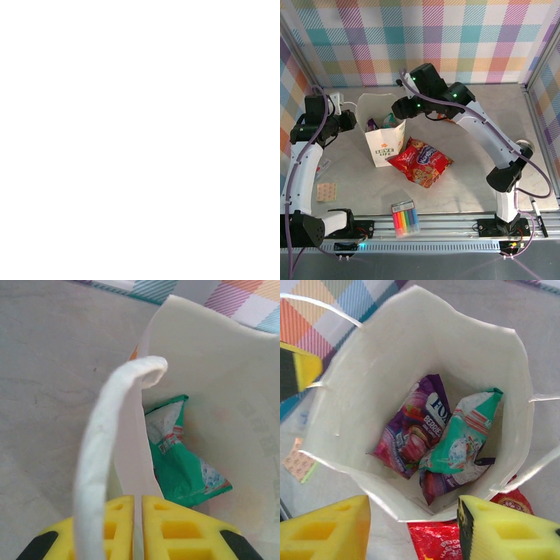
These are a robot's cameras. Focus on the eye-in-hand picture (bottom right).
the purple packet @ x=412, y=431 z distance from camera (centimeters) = 35.8
